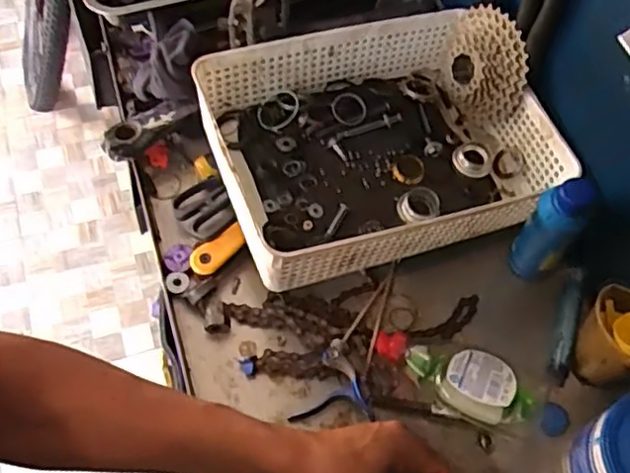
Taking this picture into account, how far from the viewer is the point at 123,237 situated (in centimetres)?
162.4

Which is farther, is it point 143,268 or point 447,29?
point 143,268

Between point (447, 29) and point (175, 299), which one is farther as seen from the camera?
point (447, 29)

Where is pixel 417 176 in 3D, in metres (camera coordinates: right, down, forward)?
(0.110, -0.064, 0.678)

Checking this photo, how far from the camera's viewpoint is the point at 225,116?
69.8 cm

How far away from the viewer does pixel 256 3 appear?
65.0 centimetres

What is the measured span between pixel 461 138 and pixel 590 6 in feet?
0.636

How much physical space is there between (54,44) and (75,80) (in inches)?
9.25

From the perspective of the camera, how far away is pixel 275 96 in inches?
27.72

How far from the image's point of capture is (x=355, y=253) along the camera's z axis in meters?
0.580

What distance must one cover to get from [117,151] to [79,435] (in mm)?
349

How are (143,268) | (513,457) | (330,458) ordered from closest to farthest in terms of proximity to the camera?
1. (330,458)
2. (513,457)
3. (143,268)

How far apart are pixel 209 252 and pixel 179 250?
3.9 centimetres

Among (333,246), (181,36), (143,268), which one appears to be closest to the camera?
(333,246)

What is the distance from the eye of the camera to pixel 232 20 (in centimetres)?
64.9

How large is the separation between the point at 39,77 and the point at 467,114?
4.524 feet

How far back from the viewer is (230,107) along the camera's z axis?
69.8 centimetres

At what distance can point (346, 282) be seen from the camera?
0.661m

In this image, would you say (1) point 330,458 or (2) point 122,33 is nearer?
(1) point 330,458

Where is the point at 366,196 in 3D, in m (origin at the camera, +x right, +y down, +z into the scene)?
(0.053, -0.042, 0.660)

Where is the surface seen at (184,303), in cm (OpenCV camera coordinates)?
(-13.3, 6.8, 64.9)

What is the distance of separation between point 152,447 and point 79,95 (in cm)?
160.7

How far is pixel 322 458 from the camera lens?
1.426 ft
